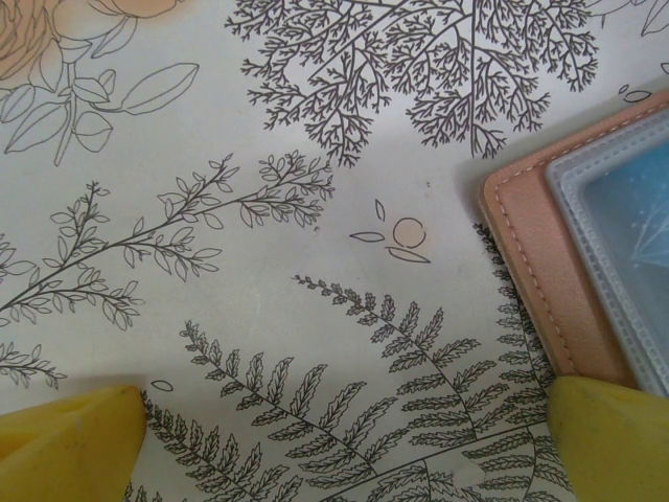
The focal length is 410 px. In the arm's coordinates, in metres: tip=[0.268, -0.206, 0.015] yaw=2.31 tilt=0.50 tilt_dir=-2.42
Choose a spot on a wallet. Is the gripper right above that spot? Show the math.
Wallet: at (528, 224)
Where the gripper would land: (345, 399)
Offset right in the image: about 0.040 m
Offset up in the image: about 0.039 m
Image right, in the arm's axes = (cos(yaw), sin(yaw)) = (cos(2.31), sin(2.31)) = (-0.674, 0.739)
Image up, in the arm's axes = (-sin(yaw), cos(yaw)) = (-0.739, -0.674)
Move = offset right * image right + offset up * image up = 0.040 * (-0.674, 0.739) + 0.039 * (-0.739, -0.674) = (-0.056, 0.003) m
Target = tip + move = (0.268, -0.206) + (-0.056, 0.003) = (0.212, -0.203) m
Length of the move = sqrt((-0.056)^2 + 0.003^2) = 0.056 m
Lined up (within 0.02 m)? 0.056 >= 0.02, so no
